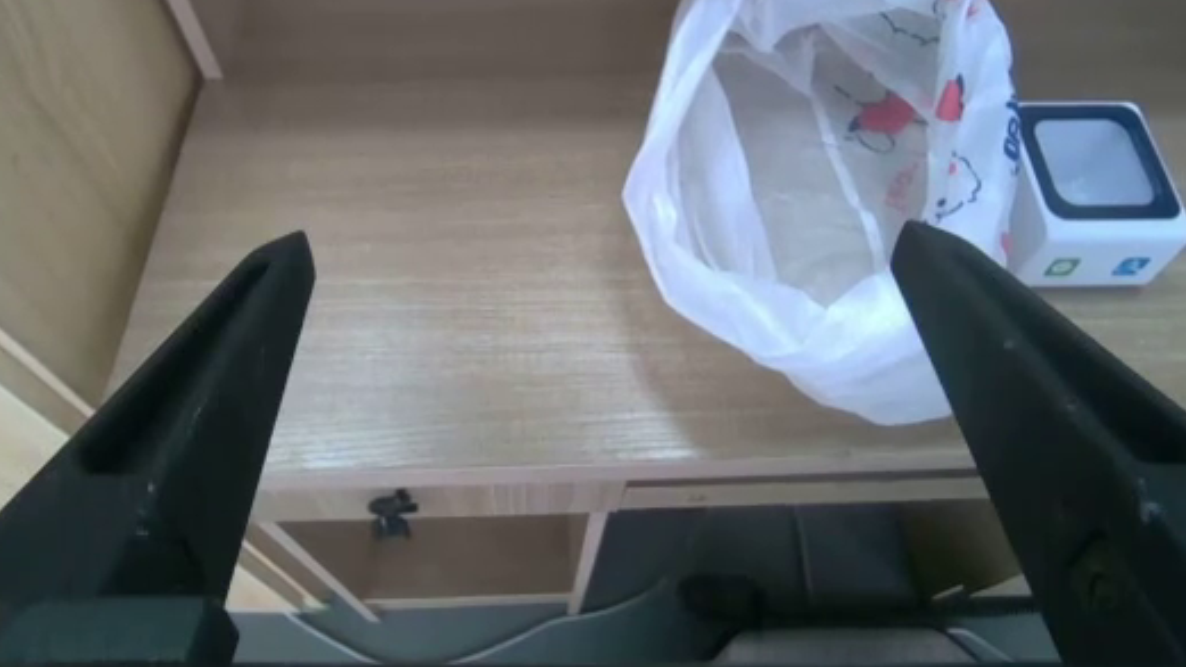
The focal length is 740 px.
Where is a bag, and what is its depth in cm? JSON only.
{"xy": [829, 203], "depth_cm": 53.2}
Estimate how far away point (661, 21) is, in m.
0.647
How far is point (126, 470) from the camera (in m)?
0.084
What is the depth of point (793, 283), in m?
0.489
